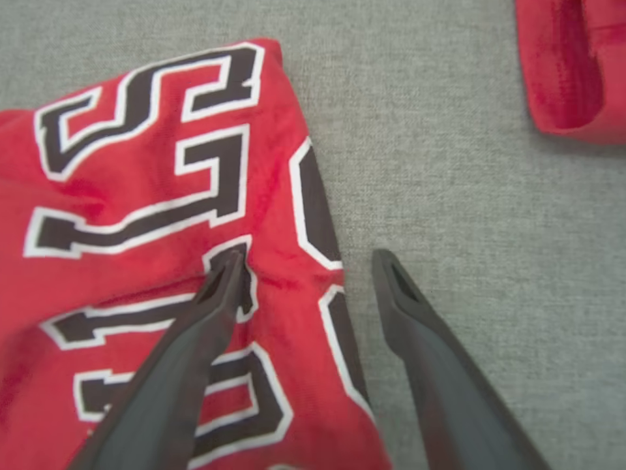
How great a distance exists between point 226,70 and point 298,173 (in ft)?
0.138

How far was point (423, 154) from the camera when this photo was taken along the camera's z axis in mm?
110

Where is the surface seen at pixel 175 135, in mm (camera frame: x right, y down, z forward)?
(-44, -32, 99)

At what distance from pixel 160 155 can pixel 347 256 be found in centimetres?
6.8

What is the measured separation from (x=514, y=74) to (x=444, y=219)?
0.192 ft

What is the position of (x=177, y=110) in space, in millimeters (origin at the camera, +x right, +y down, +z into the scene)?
(-43, -40, 99)

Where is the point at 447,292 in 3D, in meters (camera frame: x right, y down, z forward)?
(0.042, 0.018, 0.103)

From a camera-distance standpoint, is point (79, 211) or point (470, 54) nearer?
point (79, 211)

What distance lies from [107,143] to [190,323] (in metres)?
0.063

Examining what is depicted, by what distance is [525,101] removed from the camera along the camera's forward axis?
4.37 inches

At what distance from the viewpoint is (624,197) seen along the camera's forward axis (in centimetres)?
10.4

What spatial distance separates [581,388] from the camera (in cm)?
9.7

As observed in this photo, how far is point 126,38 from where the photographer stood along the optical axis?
0.127m

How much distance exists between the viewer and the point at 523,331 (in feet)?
0.328

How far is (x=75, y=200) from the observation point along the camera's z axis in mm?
96

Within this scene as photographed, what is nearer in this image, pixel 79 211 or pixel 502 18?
pixel 79 211

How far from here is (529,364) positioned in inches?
3.88

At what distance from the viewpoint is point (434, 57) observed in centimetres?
11.6

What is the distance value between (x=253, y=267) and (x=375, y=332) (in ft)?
0.143

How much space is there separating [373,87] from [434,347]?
0.291 feet
